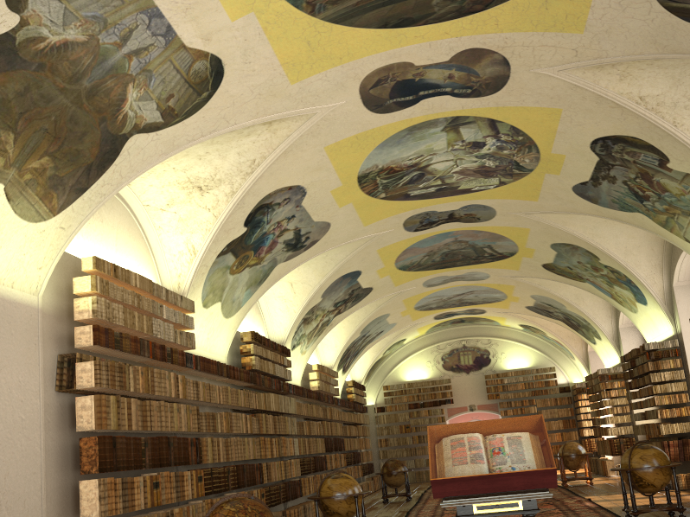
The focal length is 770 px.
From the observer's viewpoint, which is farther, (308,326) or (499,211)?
(308,326)

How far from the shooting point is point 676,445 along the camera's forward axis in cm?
1964

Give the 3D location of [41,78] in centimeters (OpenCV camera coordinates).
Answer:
(-331, -196, 841)

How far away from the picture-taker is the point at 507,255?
2420cm

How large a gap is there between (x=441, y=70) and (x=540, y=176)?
5.50 meters

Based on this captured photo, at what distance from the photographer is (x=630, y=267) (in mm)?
20623

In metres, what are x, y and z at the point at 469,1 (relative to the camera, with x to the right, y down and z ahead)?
(1.66, -3.42, 10.40)

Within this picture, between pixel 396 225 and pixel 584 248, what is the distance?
5.43 m

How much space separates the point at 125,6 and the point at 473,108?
700cm

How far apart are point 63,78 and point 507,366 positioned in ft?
106

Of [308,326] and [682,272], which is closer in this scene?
[682,272]

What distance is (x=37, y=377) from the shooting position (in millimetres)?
9746

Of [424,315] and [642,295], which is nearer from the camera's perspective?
[642,295]

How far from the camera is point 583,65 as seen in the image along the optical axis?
11.8m

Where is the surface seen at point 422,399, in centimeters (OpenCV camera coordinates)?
(382, 699, 3764)

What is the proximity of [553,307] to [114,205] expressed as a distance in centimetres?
2114

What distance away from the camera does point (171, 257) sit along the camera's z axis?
1448 cm

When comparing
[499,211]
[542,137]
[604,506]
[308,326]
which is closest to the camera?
[542,137]

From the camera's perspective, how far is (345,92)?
1232cm

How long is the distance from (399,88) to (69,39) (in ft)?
19.0

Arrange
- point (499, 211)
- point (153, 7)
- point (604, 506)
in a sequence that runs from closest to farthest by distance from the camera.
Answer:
1. point (153, 7)
2. point (604, 506)
3. point (499, 211)

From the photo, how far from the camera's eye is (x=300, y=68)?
11215mm

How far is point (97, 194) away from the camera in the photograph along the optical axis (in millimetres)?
10533
